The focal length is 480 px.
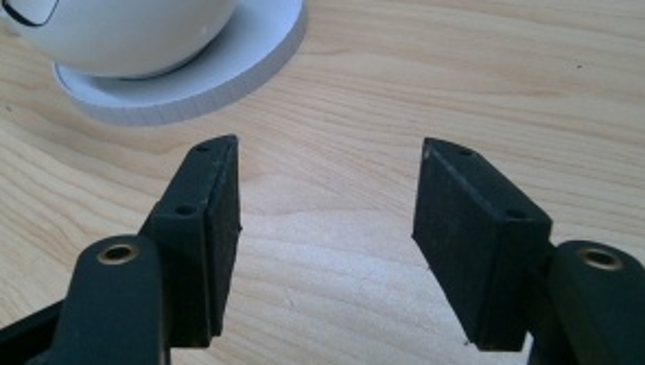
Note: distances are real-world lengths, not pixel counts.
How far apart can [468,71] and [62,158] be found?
0.743ft

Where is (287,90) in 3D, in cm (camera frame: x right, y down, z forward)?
(-2.0, -5.1, 26.3)

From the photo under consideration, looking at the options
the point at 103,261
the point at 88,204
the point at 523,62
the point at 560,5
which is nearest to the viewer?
the point at 103,261

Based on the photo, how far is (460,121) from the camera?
0.765 feet

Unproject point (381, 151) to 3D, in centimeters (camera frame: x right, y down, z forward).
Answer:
(2.8, -1.5, 22.8)

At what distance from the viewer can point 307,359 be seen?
0.174m

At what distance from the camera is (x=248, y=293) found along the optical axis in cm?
19.2

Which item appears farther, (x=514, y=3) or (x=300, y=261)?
(x=514, y=3)

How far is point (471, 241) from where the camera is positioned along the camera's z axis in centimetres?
8.6

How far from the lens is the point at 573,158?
21.3 centimetres

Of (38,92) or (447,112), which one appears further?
(38,92)

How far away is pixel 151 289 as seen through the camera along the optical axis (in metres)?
0.062

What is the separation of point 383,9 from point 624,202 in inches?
6.84

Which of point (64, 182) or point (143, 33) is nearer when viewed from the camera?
point (143, 33)

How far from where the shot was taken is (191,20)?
226 mm

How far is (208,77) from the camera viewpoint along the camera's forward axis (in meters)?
0.256

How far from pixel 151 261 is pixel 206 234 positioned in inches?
0.43

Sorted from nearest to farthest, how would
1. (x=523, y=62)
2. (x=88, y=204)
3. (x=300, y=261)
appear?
(x=300, y=261) < (x=88, y=204) < (x=523, y=62)

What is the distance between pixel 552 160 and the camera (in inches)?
8.40

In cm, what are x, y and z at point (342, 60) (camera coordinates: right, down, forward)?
(1.1, -7.1, 27.3)

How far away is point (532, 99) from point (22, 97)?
0.303 meters

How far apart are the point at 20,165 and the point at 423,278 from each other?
224mm

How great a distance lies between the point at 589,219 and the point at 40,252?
9.44 inches
